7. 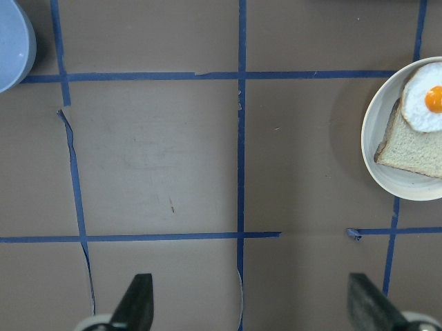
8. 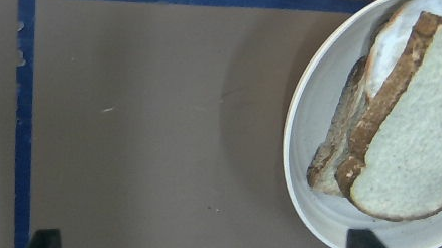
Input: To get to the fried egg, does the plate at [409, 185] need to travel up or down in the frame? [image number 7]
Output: up
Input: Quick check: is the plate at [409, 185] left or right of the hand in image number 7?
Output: right
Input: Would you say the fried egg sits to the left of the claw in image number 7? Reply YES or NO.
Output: NO
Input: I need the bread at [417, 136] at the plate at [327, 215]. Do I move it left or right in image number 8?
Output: left
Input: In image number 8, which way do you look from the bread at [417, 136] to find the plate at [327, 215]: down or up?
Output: down
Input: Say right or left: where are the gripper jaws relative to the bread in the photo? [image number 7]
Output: left
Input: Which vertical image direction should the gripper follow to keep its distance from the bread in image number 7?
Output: down
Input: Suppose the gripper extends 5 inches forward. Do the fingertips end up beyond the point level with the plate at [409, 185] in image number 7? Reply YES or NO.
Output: NO
